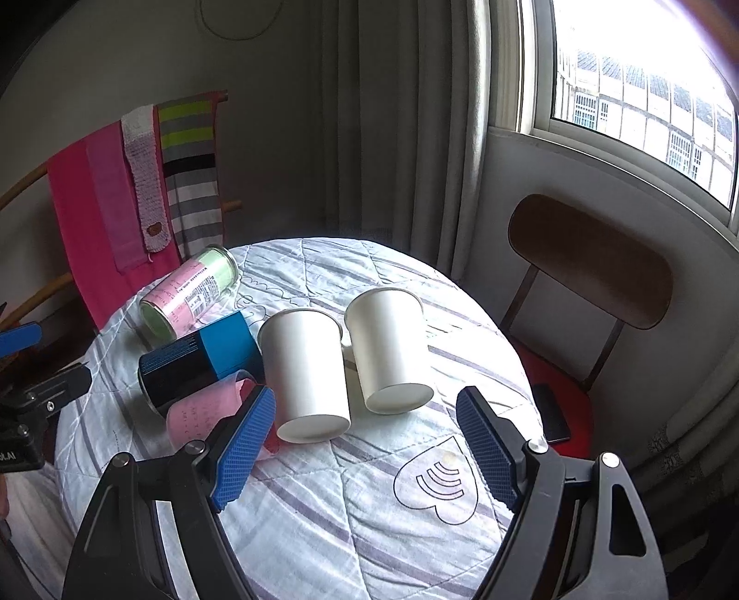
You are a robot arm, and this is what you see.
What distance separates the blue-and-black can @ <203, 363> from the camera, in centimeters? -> It's about 19.4 cm away.
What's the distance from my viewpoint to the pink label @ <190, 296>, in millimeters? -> It's 273 mm away.
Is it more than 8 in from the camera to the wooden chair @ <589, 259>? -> yes
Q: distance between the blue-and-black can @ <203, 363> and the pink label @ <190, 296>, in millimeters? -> Around 120 mm.
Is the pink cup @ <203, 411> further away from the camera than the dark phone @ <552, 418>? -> no
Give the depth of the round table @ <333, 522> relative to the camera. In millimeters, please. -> That's 149 mm.
